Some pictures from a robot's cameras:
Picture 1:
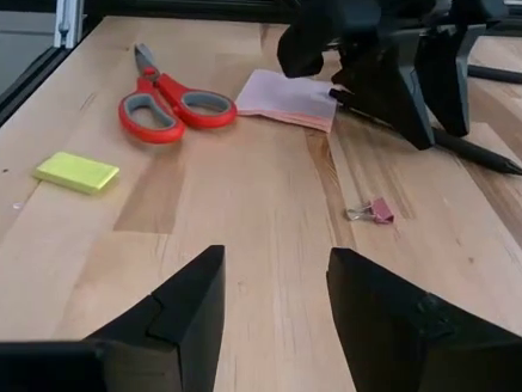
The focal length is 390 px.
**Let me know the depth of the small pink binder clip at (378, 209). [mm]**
218 millimeters

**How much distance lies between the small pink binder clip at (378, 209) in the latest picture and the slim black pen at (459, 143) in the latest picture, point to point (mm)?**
99 millimeters

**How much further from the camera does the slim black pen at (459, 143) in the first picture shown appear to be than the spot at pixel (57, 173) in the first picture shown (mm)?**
54 millimeters

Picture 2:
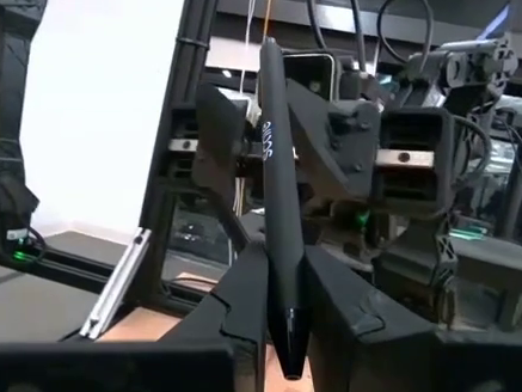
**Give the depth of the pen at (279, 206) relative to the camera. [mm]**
106 millimeters

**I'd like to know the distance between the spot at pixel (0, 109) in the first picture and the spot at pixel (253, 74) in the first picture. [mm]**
201 millimeters

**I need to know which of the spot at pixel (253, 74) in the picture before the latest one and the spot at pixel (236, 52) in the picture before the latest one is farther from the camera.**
the spot at pixel (236, 52) in the picture before the latest one

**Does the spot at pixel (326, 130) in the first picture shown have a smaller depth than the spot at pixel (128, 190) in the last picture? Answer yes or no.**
yes

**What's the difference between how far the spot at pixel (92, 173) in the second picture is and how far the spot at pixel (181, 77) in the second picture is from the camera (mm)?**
2150 millimeters

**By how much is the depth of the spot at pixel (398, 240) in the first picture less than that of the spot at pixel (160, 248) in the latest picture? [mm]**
316 millimeters

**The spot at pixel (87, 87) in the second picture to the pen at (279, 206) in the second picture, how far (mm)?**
2796 millimeters

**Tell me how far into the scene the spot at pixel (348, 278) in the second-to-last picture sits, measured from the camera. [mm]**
89 millimeters

